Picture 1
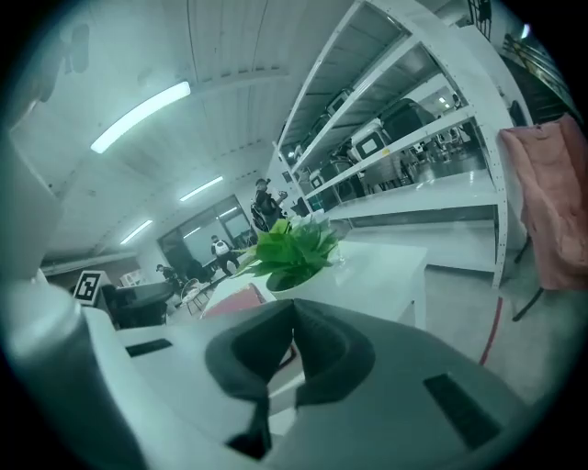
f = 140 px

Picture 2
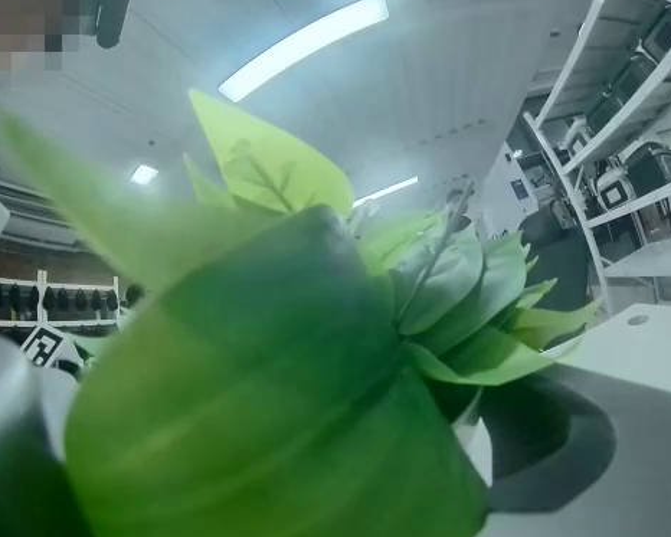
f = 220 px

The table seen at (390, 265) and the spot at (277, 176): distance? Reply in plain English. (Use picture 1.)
The table seen at (390, 265) and the spot at (277, 176) are 5.40 metres apart.
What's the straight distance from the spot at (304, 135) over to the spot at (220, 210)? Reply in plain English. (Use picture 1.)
Taking depth into account, the spot at (304, 135) and the spot at (220, 210) are 4.10 metres apart.
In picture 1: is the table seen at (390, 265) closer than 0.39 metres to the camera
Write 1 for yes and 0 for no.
1
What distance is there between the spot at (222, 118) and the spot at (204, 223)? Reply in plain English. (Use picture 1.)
Measured point to point, the spot at (222, 118) and the spot at (204, 223) are 3.79 metres apart.
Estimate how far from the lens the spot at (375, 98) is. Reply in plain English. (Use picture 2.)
The spot at (375, 98) is at a depth of 1.80 metres.
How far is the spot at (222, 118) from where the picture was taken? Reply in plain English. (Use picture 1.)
The distance from the camera to the spot at (222, 118) is 1.78 metres.
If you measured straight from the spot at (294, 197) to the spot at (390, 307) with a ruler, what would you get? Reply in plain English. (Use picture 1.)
A straight line from the spot at (294, 197) to the spot at (390, 307) would be 5.30 metres long.
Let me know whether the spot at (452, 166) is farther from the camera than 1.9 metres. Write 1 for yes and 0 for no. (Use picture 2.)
1
